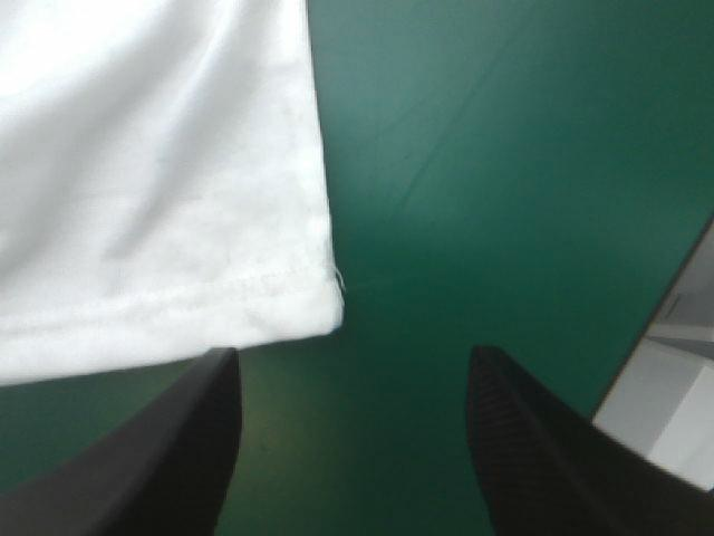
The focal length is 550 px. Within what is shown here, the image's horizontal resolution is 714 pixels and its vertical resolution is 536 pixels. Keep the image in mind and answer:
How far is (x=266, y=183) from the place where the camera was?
0.588 ft

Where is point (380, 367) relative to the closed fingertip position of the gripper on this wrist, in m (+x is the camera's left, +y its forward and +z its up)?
(-0.008, 0.074, -0.013)

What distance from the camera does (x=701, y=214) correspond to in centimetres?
19.5

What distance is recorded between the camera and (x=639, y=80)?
7.30 inches

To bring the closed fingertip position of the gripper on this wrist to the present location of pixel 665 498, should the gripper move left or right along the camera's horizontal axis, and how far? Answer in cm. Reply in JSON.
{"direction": "right", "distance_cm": 3.5}

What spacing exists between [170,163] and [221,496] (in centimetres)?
10.4

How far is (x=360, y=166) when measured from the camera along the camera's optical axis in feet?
0.60

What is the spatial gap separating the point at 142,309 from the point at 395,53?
11.7 cm

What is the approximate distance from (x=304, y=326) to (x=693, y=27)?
0.534 ft

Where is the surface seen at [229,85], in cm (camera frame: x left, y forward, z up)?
(3.8, 17.0, 4.8)

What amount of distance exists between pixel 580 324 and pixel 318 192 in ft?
0.34

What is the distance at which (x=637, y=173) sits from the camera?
0.19 m

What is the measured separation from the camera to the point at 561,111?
0.606ft

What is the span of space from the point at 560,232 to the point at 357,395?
0.297 feet

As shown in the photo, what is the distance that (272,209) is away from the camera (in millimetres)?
181

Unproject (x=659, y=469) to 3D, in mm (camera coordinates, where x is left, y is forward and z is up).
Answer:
(-40, 73, -30)

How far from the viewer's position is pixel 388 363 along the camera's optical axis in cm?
19.4

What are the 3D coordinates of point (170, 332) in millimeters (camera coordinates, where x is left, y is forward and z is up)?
(60, 182, -30)

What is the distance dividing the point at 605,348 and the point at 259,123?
14.4 cm

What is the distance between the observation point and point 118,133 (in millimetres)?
168

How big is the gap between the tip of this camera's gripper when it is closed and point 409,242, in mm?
76

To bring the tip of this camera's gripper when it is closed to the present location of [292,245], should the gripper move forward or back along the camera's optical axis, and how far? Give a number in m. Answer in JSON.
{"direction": "forward", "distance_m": 0.063}
